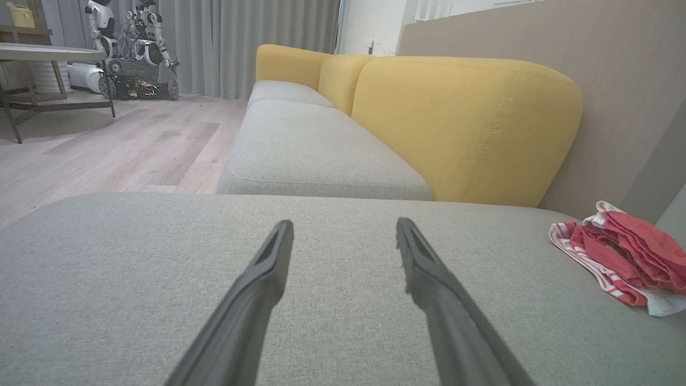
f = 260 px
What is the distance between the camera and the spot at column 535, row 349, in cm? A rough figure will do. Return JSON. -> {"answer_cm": 25}
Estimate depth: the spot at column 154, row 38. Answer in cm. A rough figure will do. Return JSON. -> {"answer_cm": 256}
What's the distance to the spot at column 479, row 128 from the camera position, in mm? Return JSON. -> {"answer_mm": 639}
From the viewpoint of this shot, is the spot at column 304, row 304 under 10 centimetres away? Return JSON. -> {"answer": false}
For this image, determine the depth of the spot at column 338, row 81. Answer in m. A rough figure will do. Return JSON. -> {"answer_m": 1.85}
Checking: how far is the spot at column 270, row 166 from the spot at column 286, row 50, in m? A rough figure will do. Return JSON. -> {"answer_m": 2.46}
